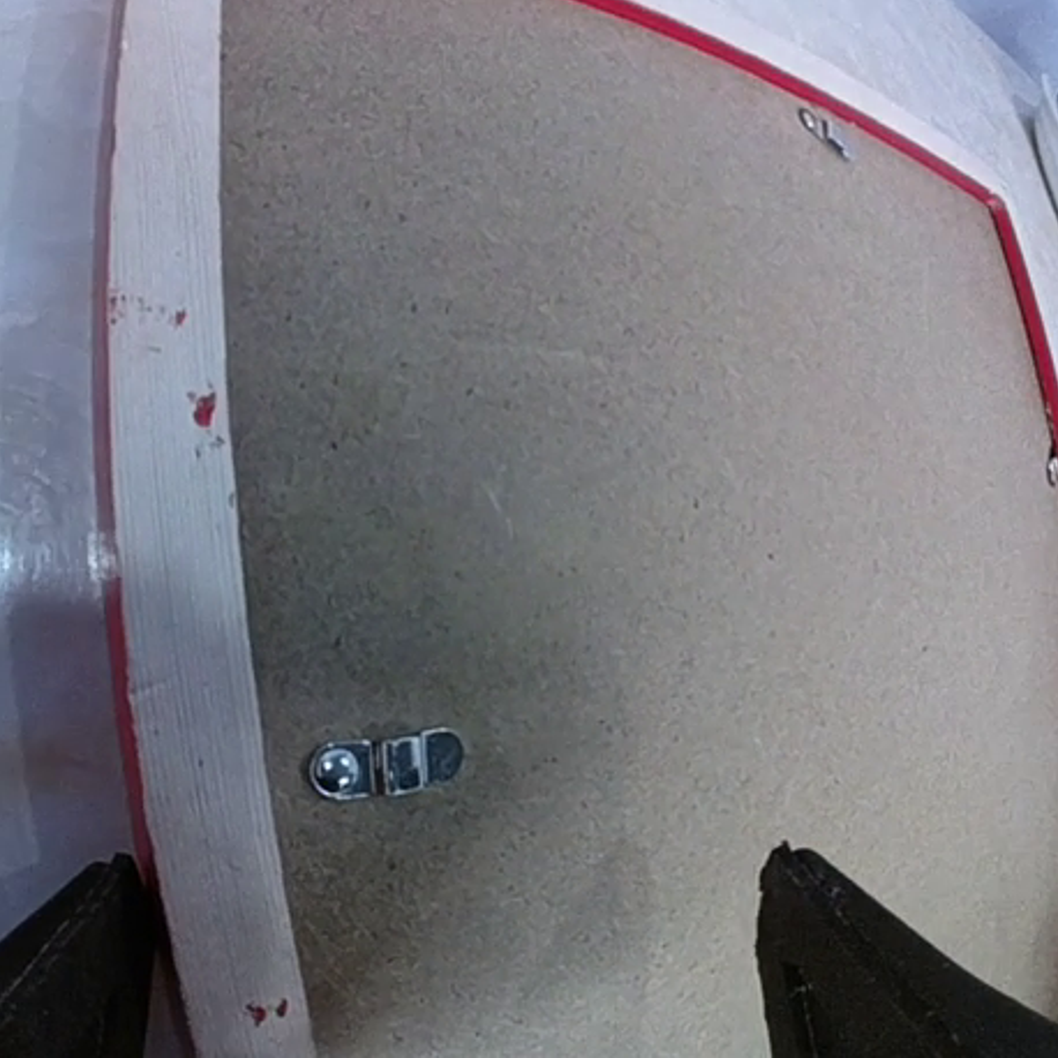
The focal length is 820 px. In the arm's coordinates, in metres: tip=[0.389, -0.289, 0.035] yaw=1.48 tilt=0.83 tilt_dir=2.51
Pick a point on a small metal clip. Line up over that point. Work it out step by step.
Small metal clip: at (410, 763)
Where the gripper would land: (380, 877)
Error right in the image ≈ 0.005 m
Error up in the image ≈ 0.018 m
Image right, in the arm's axes = (cos(yaw), sin(yaw)) = (cos(1.48), sin(1.48)) = (0.091, 0.996)
Image up, in the arm's axes = (-sin(yaw), cos(yaw)) = (-0.996, 0.091)
Move = error right × image right + error up × image up = 0.005 × (0.091, 0.996) + 0.018 × (-0.996, 0.091) = (-0.017, 0.007) m
Goal = tip + move = (0.389, -0.289) + (-0.017, 0.007) = (0.372, -0.282) m
Distance to move = √((-0.017)² + 0.007²) = 0.018 m
Lined up already (within 0.02 m)? 0.018 < 0.02, so yes
